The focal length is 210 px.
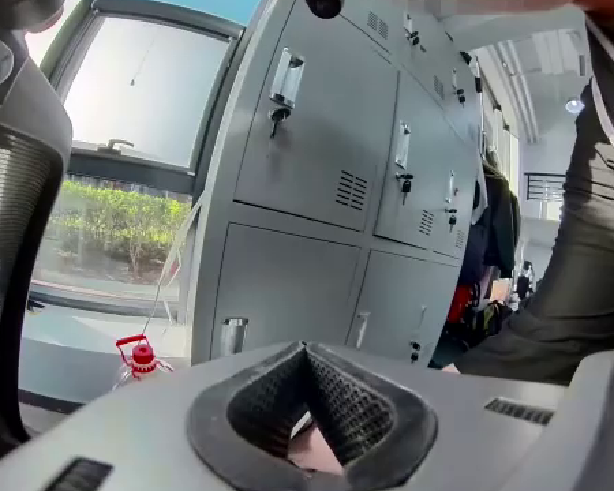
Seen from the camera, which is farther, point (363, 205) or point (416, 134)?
point (416, 134)

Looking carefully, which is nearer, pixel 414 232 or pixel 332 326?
pixel 332 326

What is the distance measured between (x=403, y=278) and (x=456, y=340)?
117.8 centimetres

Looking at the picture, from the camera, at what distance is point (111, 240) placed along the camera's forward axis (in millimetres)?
688

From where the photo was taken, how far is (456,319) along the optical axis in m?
1.06

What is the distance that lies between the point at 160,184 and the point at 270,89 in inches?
30.31

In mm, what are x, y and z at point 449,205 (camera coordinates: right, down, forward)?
(464, -131, 589)

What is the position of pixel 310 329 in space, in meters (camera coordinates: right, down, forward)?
(0.007, 0.163, 0.382)

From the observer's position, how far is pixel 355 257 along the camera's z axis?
405mm

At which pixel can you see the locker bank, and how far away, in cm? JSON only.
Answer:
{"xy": [314, 157], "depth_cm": 32.4}

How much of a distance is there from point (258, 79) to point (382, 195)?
31.7 cm

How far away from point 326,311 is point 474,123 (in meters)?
0.97

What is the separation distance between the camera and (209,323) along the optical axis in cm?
28.8

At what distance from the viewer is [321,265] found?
0.37 metres

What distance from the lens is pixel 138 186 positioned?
720 millimetres

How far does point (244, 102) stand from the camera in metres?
0.25

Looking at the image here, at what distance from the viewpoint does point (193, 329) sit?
0.908ft

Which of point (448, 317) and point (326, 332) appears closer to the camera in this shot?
point (326, 332)
